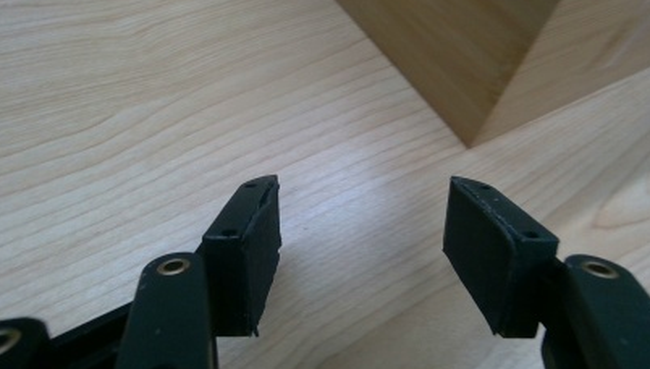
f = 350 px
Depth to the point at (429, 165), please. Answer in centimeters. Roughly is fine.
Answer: roughly 14 centimeters
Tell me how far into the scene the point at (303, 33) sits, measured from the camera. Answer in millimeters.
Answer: roughly 174 millimeters
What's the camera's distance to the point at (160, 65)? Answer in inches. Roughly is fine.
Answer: roughly 6 inches
